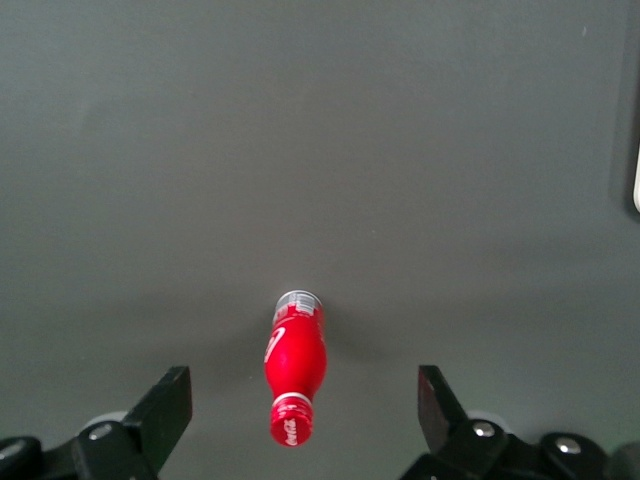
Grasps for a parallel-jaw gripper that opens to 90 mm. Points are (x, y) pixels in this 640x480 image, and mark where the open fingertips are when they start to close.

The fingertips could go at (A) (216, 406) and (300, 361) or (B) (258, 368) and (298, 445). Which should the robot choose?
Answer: B

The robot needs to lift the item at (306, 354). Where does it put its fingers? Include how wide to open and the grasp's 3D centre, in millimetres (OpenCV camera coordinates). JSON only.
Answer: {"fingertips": [[241, 407], [338, 382]], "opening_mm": 71, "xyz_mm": [-25, 109, 271]}

